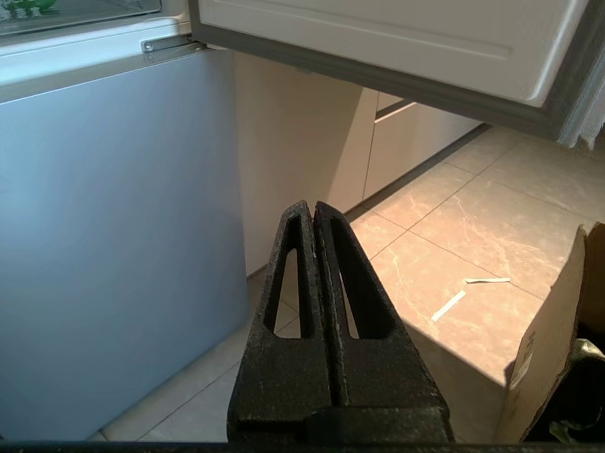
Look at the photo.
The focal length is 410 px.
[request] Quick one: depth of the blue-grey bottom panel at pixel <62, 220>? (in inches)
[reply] 23.5 in
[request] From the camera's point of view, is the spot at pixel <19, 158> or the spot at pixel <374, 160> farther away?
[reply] the spot at pixel <374, 160>
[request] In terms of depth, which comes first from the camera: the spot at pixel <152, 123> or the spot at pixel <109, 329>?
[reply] the spot at pixel <152, 123>
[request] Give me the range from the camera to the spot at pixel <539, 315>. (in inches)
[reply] 40.8 in
